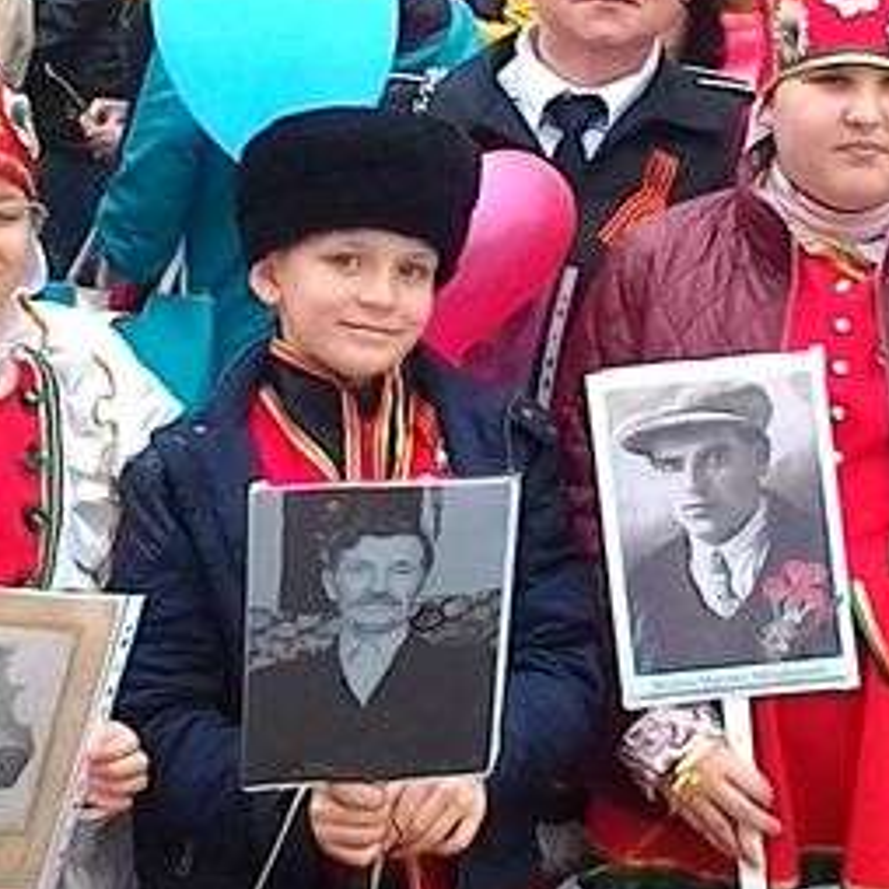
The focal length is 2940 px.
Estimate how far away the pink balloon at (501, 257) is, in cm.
342.0
